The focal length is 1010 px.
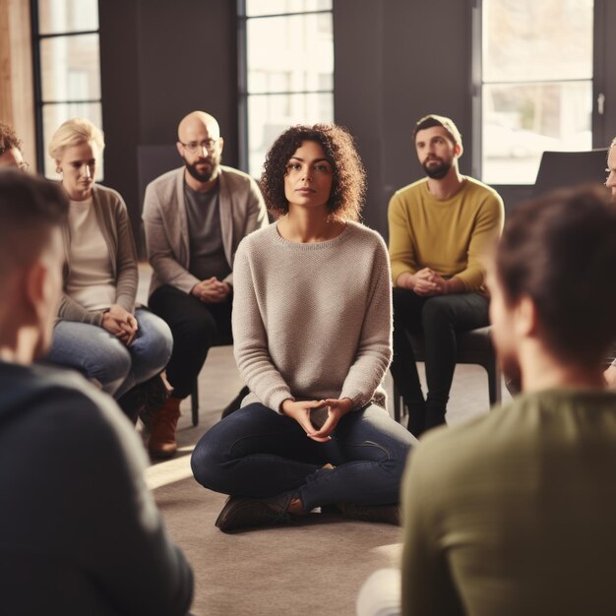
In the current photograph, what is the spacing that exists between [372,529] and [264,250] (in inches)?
33.2

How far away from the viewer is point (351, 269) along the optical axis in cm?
287

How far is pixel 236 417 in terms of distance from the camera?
9.27 feet

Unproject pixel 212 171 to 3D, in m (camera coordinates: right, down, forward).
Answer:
(-0.37, -0.53, 3.93)

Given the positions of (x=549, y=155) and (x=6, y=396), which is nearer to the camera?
(x=6, y=396)

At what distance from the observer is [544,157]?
4.72 metres

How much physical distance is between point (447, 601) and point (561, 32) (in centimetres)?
591

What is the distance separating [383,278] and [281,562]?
2.81 feet

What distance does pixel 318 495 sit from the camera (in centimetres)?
281

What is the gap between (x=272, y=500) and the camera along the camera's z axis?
2824 millimetres

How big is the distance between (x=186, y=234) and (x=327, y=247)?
3.65ft

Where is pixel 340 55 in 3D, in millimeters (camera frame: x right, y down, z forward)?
(235, -1796, 7184)

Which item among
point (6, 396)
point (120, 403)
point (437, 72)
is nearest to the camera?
point (6, 396)

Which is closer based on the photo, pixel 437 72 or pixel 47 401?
pixel 47 401

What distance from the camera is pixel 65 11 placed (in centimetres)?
852

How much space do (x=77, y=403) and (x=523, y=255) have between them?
47 centimetres

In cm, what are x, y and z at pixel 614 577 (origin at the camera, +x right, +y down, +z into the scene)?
(30, 26, 98)

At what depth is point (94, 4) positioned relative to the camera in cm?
836

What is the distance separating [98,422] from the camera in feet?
3.34

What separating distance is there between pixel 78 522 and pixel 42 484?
0.17ft

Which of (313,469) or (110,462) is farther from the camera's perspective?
(313,469)

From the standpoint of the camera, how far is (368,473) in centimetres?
276

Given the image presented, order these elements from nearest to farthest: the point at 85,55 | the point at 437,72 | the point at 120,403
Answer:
the point at 120,403 → the point at 437,72 → the point at 85,55
